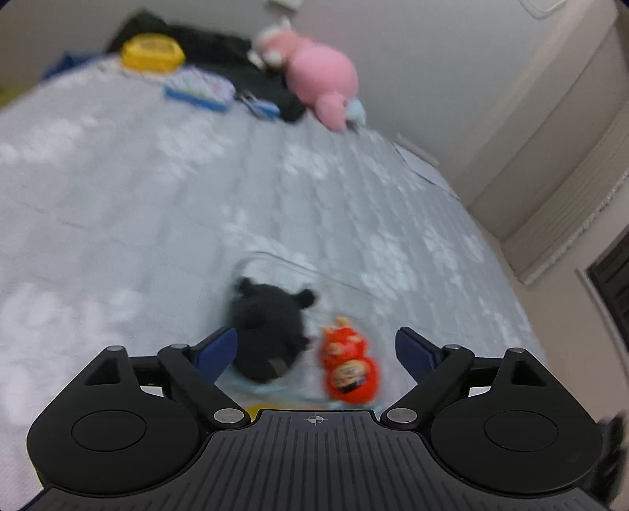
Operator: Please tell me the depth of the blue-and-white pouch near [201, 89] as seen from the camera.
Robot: 51.6 cm
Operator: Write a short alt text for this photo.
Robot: A black gripper reaches over a grey patterned bed toward a small black toy and a red figure in a clear tray.
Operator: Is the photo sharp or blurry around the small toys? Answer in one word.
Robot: Blurry
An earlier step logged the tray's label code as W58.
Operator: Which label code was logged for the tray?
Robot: The label code logged for the tray was W58.
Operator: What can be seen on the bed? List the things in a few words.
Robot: Black toy, red figure, clear tray, pink plush, yellow container, blue-and-white item, dark cloth
